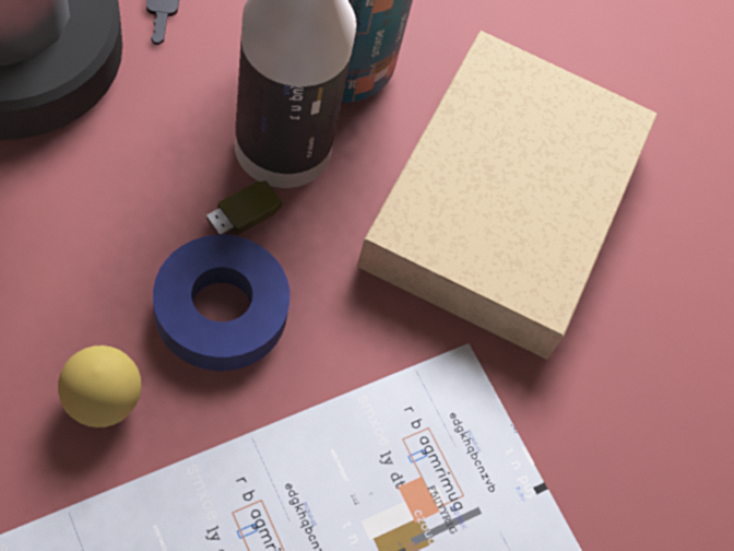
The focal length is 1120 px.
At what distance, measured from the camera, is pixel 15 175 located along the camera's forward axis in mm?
623

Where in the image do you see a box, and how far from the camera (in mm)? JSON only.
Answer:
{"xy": [509, 195], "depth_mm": 623}

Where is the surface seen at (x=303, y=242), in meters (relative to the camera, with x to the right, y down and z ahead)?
(-0.036, -0.019, 0.629)

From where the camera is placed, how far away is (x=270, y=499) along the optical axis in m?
0.56

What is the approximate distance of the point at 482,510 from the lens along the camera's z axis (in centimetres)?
57.2

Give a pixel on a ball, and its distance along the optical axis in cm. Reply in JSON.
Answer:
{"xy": [99, 386], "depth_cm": 53.4}

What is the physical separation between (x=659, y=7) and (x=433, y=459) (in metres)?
0.36

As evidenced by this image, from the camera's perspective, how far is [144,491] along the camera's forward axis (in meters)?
0.55

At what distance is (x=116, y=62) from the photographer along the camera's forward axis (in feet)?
2.13

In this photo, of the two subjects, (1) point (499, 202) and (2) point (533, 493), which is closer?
(2) point (533, 493)

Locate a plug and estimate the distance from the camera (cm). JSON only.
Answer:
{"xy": [245, 209], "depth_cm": 62.3}

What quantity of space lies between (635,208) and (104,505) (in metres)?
0.35

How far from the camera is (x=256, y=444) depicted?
57.2cm

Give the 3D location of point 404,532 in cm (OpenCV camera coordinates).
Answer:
(1.9, 12.9, 56.1)

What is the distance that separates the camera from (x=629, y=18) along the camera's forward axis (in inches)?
29.12

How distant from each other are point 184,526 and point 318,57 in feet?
0.78

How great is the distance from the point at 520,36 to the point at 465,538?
1.081 feet

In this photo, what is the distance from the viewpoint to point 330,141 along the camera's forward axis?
0.63 meters

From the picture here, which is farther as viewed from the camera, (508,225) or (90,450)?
(508,225)
